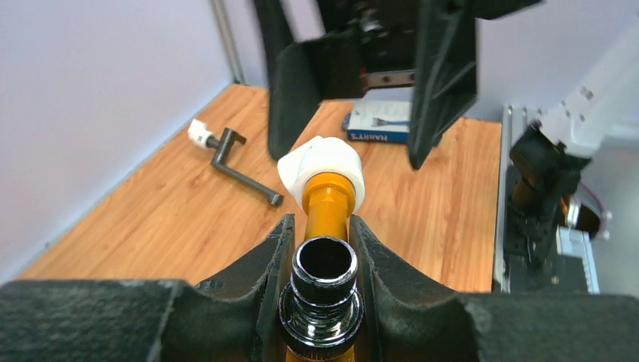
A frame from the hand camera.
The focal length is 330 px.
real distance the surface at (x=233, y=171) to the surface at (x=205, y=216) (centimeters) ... 10.2
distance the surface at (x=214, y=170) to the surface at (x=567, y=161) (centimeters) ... 60.2
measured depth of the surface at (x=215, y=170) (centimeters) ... 67.3
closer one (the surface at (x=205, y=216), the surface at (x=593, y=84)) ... surface at (x=593, y=84)
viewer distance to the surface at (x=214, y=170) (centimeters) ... 67.4
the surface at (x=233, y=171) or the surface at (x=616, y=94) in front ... surface at (x=616, y=94)
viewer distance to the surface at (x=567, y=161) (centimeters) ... 42.0
